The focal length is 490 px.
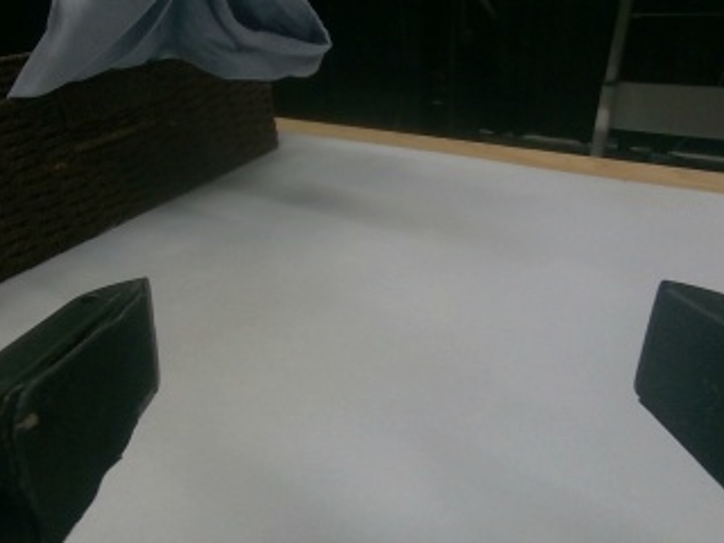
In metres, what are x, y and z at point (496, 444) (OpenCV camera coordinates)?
(0.058, 0.075, 0.215)

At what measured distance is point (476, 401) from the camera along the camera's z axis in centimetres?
23.6

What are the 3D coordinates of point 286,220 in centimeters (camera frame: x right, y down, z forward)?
(-6.4, -4.3, 41.0)

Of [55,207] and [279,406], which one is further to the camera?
[55,207]

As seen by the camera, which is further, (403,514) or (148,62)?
(148,62)

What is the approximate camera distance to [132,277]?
0.353 metres

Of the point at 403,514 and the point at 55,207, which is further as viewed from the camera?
the point at 55,207

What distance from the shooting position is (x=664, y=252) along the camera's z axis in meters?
0.328

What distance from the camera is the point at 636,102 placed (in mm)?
1570

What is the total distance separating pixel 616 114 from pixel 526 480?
1.718 m

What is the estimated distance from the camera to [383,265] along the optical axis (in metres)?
0.340

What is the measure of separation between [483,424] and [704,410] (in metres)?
0.157

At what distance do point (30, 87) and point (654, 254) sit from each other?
1.409 feet

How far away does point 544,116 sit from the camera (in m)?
2.023

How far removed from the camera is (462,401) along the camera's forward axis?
0.778 ft

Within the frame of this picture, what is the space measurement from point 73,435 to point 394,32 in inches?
68.61

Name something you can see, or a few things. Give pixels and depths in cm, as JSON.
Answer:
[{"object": "basket", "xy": [37, 184], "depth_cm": 36.1}, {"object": "cloth", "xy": [195, 35], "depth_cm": 35.8}]

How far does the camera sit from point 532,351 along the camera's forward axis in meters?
0.261
